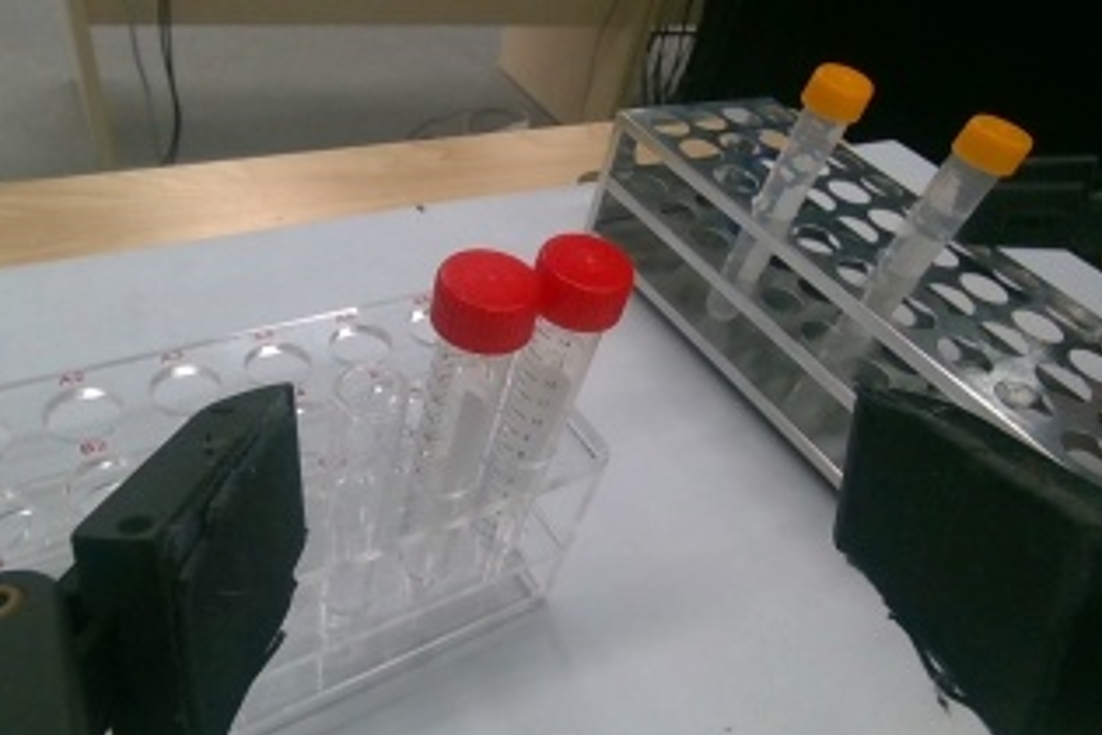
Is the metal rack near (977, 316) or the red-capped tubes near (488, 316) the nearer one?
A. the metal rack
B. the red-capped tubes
B. the red-capped tubes
